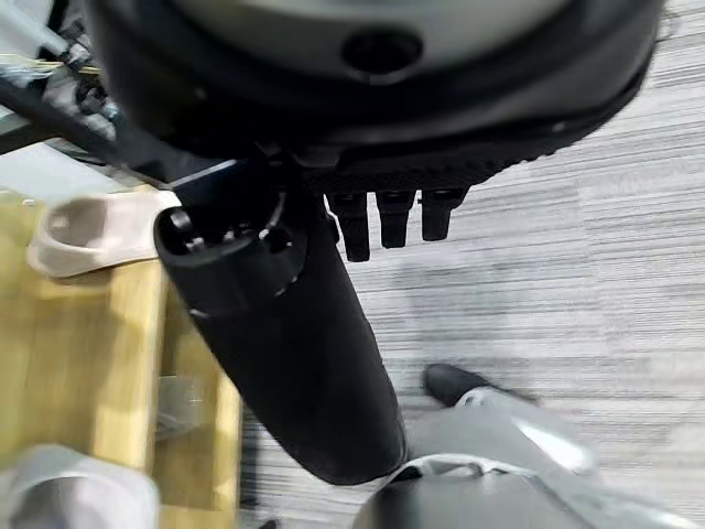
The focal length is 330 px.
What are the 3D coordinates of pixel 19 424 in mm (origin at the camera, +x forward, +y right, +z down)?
(423, -432, 194)

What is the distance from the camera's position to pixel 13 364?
446 mm

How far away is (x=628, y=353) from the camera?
50.6cm

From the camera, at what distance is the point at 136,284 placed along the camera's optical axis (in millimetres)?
428

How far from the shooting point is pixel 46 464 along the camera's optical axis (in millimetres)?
359

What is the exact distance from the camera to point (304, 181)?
6.0cm

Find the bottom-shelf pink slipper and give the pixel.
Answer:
(94,231)

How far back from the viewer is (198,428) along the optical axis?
1.827ft

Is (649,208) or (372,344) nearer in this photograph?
(372,344)

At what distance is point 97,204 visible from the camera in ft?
1.394

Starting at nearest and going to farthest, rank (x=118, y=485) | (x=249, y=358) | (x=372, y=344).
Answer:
(x=249, y=358)
(x=372, y=344)
(x=118, y=485)

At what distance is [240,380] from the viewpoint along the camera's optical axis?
2.71 inches

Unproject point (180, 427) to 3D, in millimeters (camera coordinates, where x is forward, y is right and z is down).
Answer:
(560, -290, 255)

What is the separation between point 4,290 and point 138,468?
1.049ft

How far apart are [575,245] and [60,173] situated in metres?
0.835

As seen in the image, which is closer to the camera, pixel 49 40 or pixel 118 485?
pixel 118 485

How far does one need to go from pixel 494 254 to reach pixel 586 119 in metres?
0.585

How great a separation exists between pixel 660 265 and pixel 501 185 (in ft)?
0.891
